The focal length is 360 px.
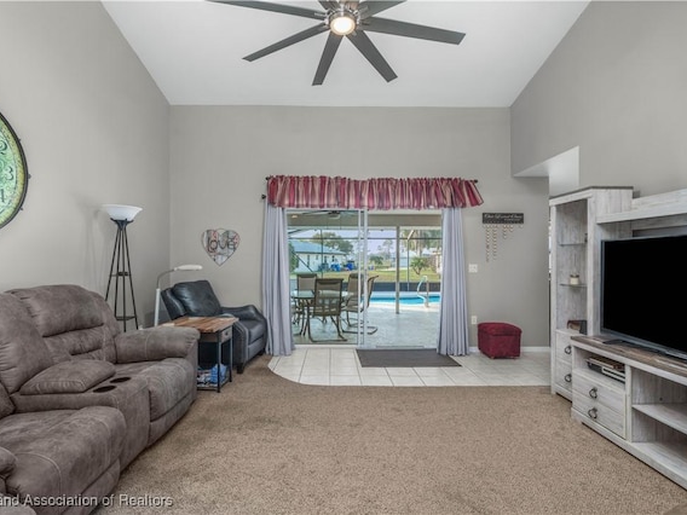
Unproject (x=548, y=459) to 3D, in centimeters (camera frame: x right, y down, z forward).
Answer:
(132, 130, 231)

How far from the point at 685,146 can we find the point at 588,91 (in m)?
1.31

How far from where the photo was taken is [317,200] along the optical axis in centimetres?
495

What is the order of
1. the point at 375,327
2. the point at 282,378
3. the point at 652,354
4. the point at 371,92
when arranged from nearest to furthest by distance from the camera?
the point at 652,354
the point at 282,378
the point at 371,92
the point at 375,327

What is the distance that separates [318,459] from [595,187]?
298 centimetres

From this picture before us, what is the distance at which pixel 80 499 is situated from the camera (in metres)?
1.55

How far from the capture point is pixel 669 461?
85.2 inches

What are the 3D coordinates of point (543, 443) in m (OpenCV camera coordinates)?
(1.41, 1.31, 2.52)

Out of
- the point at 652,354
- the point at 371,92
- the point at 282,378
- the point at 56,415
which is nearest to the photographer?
the point at 56,415

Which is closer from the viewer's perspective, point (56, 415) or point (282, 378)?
point (56, 415)

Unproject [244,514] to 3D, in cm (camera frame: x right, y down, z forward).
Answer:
(-49, 129, 178)

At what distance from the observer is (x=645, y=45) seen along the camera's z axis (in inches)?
114

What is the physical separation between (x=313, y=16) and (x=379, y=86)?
2.29m

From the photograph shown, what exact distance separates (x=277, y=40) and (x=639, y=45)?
338cm

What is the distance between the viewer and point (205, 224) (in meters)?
5.04

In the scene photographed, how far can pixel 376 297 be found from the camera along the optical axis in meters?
9.51

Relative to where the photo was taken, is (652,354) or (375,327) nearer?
(652,354)

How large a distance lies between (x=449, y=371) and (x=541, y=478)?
2.08 metres

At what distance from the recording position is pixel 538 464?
7.39 feet

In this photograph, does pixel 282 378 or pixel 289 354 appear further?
pixel 289 354

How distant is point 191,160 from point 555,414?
518cm

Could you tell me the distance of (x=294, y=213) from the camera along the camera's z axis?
17.1 feet

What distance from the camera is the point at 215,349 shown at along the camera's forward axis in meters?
3.76
